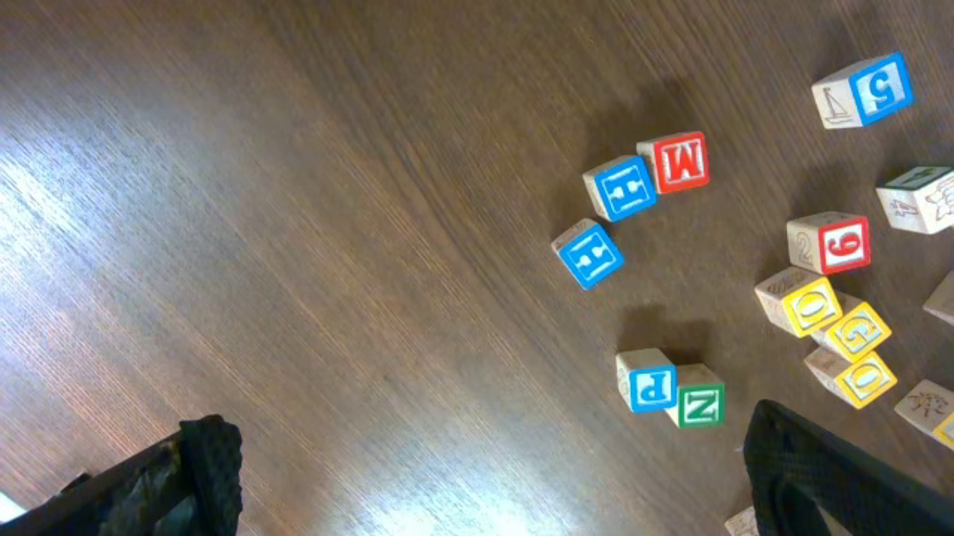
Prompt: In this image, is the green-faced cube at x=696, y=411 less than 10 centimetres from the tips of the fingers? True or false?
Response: false

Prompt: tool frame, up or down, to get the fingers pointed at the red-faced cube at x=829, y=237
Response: In the gripper's frame, the vertical direction toward the red-faced cube at x=829, y=237 is down.

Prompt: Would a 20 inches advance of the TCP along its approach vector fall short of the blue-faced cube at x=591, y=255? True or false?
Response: false

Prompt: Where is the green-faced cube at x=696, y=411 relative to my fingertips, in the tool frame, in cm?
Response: Move the gripper 14 centimetres right, 15 centimetres down and 17 centimetres forward.

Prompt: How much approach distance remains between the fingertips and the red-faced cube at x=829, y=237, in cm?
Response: Something like 20 centimetres.

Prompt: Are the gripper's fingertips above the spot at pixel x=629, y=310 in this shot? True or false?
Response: False.

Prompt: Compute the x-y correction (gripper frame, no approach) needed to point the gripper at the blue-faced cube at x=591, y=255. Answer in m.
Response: In the end effector's frame, pointing the fingers straight at the blue-faced cube at x=591, y=255 calls for a shift of 0.07 metres right and 0.05 metres down.

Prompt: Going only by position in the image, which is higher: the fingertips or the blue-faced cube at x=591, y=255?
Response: In the image, the blue-faced cube at x=591, y=255 appears higher than the fingertips.

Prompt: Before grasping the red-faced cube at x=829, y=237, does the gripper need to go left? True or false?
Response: false

